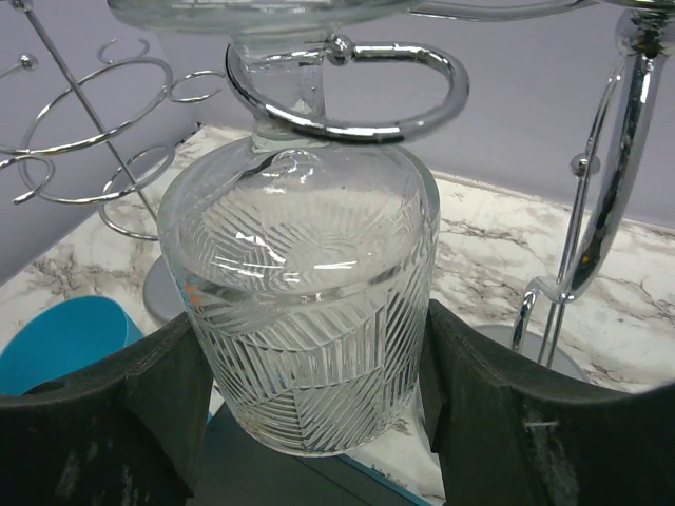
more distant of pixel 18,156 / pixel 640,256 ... pixel 640,256
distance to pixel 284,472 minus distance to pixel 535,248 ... -16.2 cm
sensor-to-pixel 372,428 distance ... 12.4 cm
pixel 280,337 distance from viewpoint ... 9.5 cm
